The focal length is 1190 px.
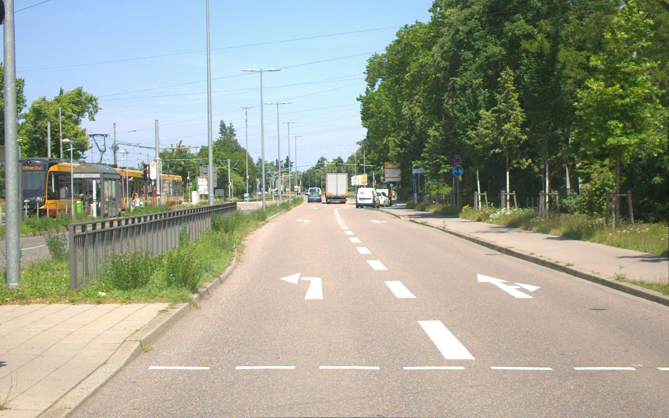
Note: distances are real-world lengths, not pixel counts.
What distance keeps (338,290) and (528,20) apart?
4314 centimetres

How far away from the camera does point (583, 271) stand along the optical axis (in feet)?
69.4

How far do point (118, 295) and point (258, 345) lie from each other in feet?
13.3

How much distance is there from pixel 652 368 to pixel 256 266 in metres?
13.7

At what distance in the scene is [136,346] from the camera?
10662 millimetres

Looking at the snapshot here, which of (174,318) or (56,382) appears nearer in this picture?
(56,382)

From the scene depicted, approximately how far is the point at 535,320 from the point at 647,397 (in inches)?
196

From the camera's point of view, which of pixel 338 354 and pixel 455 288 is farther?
pixel 455 288

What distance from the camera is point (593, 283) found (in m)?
19.4

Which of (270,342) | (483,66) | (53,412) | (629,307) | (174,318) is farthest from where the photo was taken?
(483,66)

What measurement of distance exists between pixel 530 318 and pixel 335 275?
727cm

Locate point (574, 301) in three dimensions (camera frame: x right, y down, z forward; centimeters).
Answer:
(330, 130, 1626)

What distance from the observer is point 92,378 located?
9.27m

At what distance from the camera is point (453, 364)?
404 inches

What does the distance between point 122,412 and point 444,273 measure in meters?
14.0

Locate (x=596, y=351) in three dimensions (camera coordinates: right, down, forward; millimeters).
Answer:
(2468, 1359, 11146)

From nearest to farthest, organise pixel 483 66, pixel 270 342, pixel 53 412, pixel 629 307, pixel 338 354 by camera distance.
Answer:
pixel 53 412 → pixel 338 354 → pixel 270 342 → pixel 629 307 → pixel 483 66

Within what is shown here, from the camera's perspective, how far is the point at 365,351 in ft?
36.6

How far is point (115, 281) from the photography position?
660 inches

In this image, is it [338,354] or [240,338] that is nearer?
[338,354]

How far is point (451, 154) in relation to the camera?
7052 centimetres

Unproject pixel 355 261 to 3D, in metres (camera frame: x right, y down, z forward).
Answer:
(0.49, 1.18, 24.99)

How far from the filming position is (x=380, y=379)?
31.2ft
